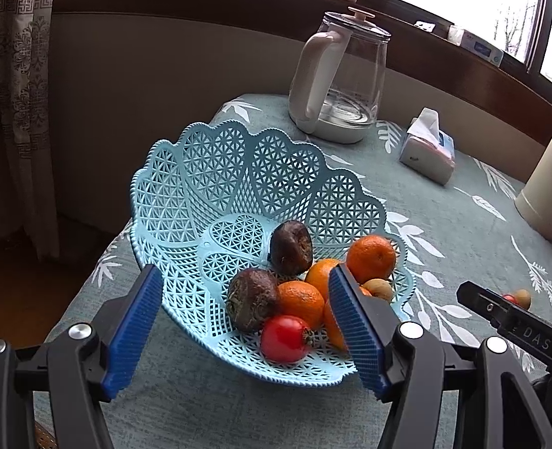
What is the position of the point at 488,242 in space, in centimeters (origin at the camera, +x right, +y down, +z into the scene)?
(30.3, 3.4, 36.9)

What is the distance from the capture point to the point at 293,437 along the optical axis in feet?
0.509

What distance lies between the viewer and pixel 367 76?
431 millimetres

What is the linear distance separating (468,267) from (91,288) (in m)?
0.383

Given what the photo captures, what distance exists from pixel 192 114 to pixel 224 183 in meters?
0.516

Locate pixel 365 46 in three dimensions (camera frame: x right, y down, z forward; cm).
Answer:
(13.9, -25.7, 39.4)

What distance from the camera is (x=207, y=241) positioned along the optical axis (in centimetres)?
23.6

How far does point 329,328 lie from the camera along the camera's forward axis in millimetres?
190

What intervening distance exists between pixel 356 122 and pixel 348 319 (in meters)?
0.424

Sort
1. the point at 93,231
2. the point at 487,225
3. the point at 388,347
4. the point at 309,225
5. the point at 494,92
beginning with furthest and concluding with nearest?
the point at 93,231
the point at 494,92
the point at 487,225
the point at 309,225
the point at 388,347

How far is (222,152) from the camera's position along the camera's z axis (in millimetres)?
258

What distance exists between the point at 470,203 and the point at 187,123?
2.101 ft

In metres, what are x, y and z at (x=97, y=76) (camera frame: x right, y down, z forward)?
(-0.466, -0.382, 0.653)

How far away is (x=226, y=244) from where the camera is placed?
241 millimetres

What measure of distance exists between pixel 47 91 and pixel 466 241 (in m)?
0.996

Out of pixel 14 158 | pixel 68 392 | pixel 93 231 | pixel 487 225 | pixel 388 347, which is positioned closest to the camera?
pixel 68 392

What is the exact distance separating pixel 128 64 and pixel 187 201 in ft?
2.037

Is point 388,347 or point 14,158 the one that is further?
point 14,158

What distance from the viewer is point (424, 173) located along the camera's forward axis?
0.464 metres

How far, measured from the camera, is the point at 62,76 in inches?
25.76

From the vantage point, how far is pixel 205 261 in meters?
0.224

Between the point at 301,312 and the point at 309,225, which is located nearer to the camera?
the point at 301,312

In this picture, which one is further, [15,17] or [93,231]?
[93,231]
